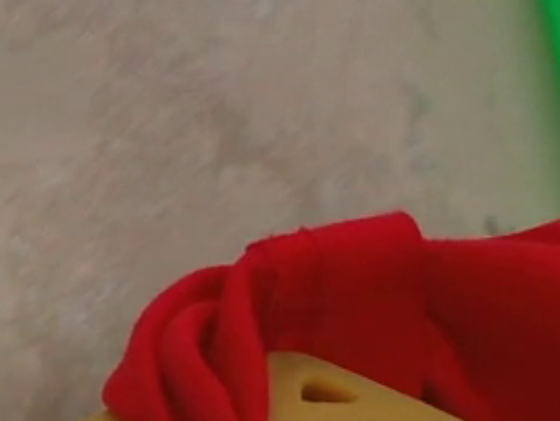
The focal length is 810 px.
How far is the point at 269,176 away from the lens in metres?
0.37

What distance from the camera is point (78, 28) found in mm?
317

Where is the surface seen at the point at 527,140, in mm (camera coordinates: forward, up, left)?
(530, 46, -160)

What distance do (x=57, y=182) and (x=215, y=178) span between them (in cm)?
7.4

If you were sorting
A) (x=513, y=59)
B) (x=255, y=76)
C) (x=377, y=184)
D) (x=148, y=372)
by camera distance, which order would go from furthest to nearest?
(x=513, y=59) > (x=377, y=184) > (x=255, y=76) > (x=148, y=372)

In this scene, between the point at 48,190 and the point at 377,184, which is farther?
the point at 377,184

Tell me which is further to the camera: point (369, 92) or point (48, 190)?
point (369, 92)

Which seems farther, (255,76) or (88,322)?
(255,76)

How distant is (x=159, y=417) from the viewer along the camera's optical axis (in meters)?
0.08

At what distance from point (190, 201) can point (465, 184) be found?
0.20 metres

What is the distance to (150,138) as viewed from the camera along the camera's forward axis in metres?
0.33

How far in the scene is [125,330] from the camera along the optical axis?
303mm

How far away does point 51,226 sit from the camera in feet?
0.95

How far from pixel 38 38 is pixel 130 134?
52 millimetres

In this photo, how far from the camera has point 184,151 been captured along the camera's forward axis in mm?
340

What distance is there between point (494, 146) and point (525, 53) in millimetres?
98

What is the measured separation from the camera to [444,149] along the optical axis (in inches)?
18.31

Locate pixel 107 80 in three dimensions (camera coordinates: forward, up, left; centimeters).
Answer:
(32.1, 5.2, 7.0)

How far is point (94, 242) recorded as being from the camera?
30.2cm

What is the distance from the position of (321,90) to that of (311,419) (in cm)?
33.8

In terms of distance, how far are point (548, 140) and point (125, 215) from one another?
33.7 centimetres

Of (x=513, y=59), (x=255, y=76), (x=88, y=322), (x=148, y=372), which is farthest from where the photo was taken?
(x=513, y=59)

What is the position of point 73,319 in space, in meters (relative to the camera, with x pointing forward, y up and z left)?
(0.290, -0.038, 0.072)
